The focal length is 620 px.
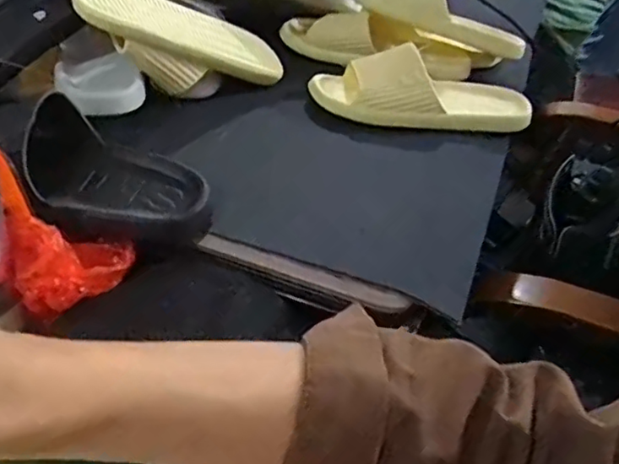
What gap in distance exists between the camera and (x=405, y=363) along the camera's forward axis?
266 millimetres

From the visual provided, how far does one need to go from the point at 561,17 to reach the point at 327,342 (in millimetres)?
1890

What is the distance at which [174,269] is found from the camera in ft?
1.74

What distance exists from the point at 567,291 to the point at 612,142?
485 millimetres

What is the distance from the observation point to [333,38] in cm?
82.6

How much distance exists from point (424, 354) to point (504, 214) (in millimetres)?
1196

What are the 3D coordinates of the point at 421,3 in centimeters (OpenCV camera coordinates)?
(14.8, -30.1, 81.4)

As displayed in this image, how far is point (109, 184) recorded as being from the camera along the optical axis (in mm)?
563

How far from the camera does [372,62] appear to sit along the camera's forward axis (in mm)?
733

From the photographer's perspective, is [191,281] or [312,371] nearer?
[312,371]

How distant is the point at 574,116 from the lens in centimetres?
112.3

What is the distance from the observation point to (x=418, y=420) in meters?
0.25

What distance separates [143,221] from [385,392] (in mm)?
329

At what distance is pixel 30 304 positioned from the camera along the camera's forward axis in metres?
0.50

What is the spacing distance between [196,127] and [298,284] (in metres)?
0.35

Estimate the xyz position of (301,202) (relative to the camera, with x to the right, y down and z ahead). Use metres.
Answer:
(-0.011, -0.039, 0.797)

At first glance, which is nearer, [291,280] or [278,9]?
[291,280]

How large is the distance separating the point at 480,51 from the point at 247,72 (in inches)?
12.67

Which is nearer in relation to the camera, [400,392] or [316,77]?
[400,392]

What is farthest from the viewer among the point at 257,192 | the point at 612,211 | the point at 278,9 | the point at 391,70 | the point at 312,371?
the point at 612,211

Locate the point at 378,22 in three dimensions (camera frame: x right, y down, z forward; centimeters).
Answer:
(9.8, -29.9, 88.0)

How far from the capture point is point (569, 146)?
1173mm

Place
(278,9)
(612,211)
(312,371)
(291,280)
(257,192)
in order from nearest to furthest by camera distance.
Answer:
(312,371) < (291,280) < (257,192) < (278,9) < (612,211)
